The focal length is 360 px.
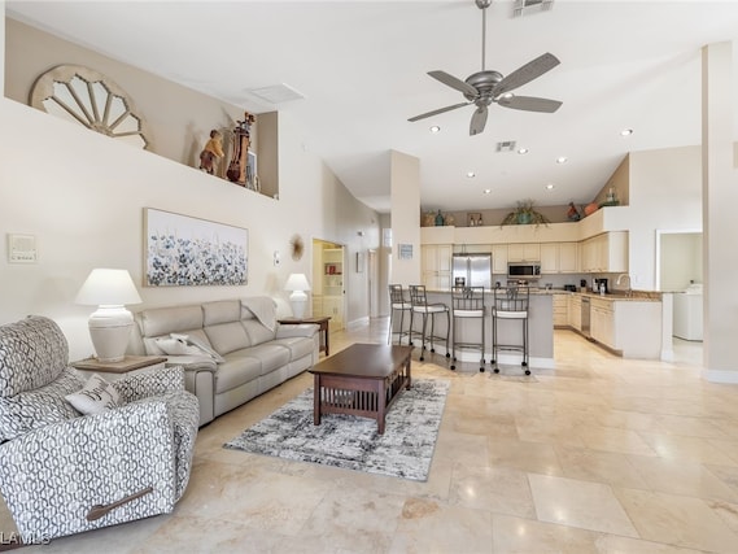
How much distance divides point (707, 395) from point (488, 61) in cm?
423

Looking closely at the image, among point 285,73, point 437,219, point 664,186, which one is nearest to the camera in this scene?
point 285,73

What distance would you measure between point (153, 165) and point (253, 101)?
1.93 metres

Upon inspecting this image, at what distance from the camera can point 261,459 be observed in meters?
2.46

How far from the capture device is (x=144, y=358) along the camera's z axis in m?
2.91

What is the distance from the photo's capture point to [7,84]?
2842 mm

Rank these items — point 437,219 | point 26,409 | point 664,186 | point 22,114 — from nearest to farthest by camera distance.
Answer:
point 26,409 < point 22,114 < point 664,186 < point 437,219

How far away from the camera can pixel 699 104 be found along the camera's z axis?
495 centimetres

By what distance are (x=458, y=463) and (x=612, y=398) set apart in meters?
2.25

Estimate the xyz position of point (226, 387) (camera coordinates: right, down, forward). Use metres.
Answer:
(-1.25, 0.97, 3.15)

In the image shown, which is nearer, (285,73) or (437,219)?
(285,73)

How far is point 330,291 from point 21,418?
6708 mm

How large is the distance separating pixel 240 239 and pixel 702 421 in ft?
17.2

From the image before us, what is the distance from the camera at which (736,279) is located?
408cm

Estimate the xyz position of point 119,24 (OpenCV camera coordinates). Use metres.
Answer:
(-2.17, -2.21, 3.15)

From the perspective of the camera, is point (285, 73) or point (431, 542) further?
point (285, 73)

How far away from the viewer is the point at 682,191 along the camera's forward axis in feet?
19.6

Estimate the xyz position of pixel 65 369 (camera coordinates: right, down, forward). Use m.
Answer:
(-1.75, 0.53, 2.10)

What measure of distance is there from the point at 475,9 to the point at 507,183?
16.6 ft

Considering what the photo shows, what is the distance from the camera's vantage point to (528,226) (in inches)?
328

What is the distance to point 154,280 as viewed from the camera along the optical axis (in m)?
3.66

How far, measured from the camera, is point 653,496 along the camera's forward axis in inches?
78.5

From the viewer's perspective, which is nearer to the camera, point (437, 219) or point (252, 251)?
point (252, 251)
